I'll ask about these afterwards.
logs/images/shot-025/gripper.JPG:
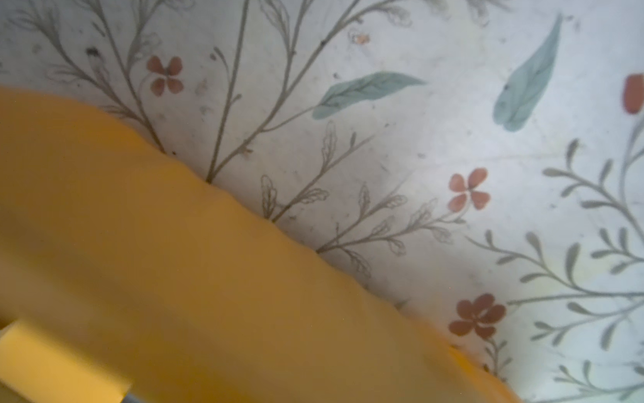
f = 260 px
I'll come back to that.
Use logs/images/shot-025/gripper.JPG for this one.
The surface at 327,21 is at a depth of 74 millimeters.
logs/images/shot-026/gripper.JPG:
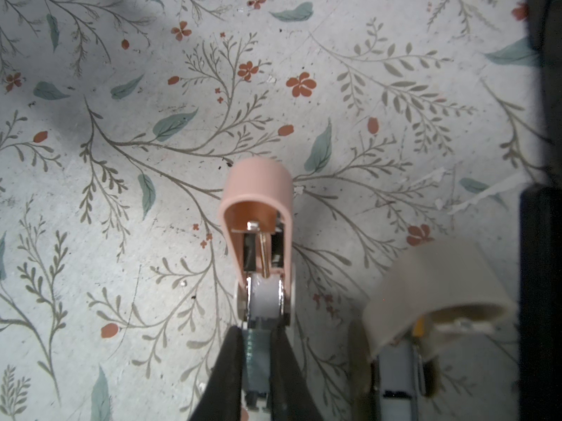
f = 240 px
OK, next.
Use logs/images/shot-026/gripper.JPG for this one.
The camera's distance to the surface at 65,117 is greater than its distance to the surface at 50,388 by 27 millimeters.
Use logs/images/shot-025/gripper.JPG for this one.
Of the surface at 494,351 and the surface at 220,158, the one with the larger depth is the surface at 494,351.
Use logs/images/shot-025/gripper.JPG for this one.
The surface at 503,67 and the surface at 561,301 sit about 82 millimeters from each other.
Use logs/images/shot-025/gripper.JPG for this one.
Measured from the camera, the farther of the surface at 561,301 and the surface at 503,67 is the surface at 561,301.
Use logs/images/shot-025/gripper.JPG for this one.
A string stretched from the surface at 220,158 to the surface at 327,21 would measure 52 millimeters.
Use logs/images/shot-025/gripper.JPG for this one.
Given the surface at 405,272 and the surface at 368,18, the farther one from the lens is the surface at 405,272.
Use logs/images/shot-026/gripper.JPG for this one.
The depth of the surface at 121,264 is 132 millimeters.
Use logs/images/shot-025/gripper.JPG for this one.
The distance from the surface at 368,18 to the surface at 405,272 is 79 millimeters.
